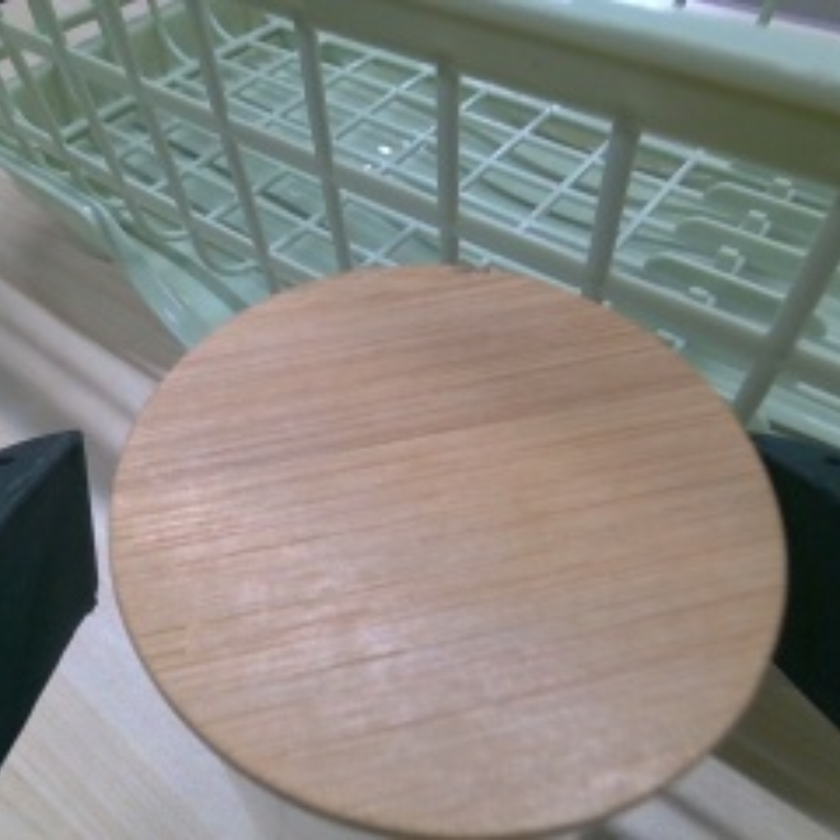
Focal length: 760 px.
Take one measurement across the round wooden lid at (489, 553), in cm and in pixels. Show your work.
Physical size ≈ 5.9 cm
Opposite edges: (110, 553), (785, 553)
Apparent size = 785 - 110 = 675 px
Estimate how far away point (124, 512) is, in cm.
7.4
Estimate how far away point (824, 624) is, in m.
0.077
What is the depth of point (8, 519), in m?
0.075
